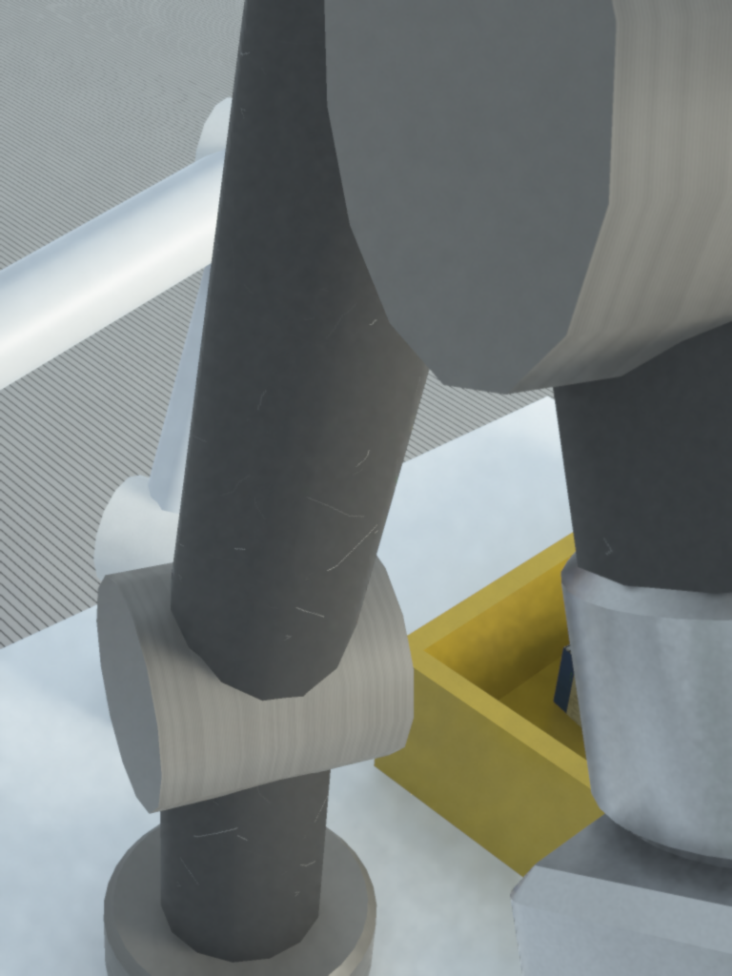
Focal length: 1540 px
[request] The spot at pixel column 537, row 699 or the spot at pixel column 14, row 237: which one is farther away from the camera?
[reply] the spot at pixel column 14, row 237
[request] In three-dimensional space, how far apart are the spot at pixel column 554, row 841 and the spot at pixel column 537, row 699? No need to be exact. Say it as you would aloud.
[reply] thirteen centimetres
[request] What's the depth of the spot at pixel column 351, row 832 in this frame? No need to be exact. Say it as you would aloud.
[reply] seventy-one centimetres
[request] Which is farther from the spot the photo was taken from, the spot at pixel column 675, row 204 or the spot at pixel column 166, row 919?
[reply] the spot at pixel column 166, row 919
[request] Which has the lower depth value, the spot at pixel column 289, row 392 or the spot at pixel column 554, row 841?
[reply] the spot at pixel column 289, row 392
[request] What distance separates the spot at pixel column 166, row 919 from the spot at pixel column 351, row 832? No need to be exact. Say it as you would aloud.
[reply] twelve centimetres
